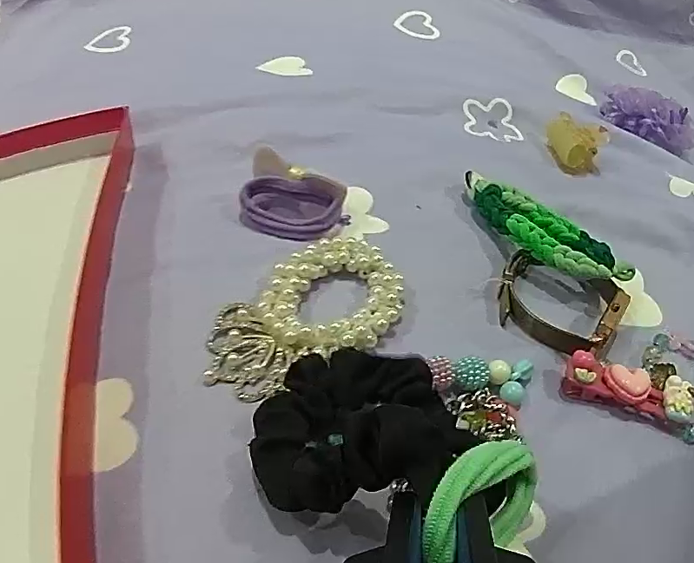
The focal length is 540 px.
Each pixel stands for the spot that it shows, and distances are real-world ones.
A straight line from the point at [234, 311] to the point at [267, 547] would be 10 cm long.
The point at [269, 153] is farther from the camera than the point at [234, 311] by 3 cm.
As far as I can tell, the point at [138, 397] is 18 cm from the camera.
Going straight from the point at [269, 153] to the point at [685, 206] covers 26 cm.
The point at [90, 319] appears at a camera distance of 19 cm.
In this image, the depth of the point at [267, 547] is roughly 15 cm.
